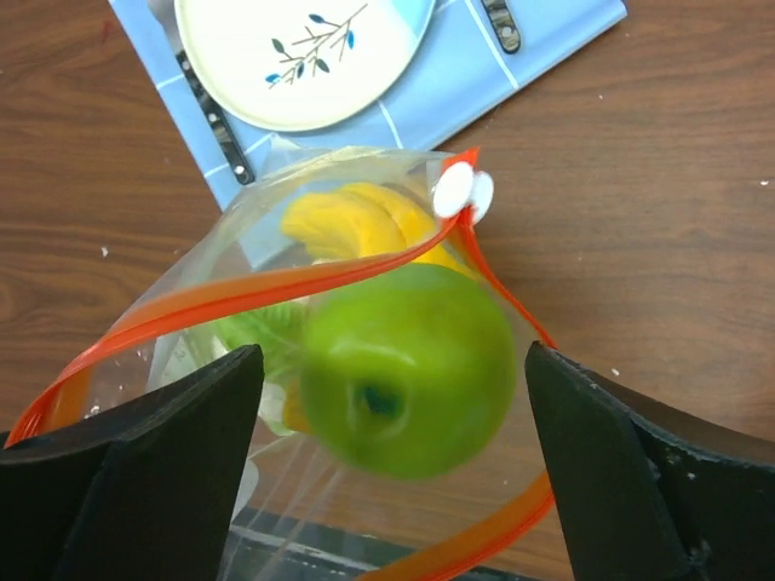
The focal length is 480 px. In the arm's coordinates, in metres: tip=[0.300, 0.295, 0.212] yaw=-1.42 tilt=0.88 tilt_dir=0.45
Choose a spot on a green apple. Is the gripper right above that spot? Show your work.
Green apple: at (409, 350)
Going straight down, the gripper lands at: (409, 347)
Error right in the image ≈ 0.000 m
Error up in the image ≈ -0.001 m
Image right, in the arm's axes = (cos(yaw), sin(yaw)) = (cos(-1.42), sin(-1.42)) = (0.150, -0.989)
Image up, in the arm's axes = (-sin(yaw), cos(yaw)) = (0.989, 0.150)
Move = error right * image right + error up * image up = 0.000 * (0.150, -0.989) + (-0.001) * (0.989, 0.150) = (-0.001, 0.000) m
New position = tip + move = (0.300, 0.295) + (-0.001, 0.000) = (0.299, 0.295) m
Distance to move = sqrt((-0.001)^2 + 0.000^2) = 0.001 m
Lined up (within 0.02 m)? 0.001 < 0.02, so yes
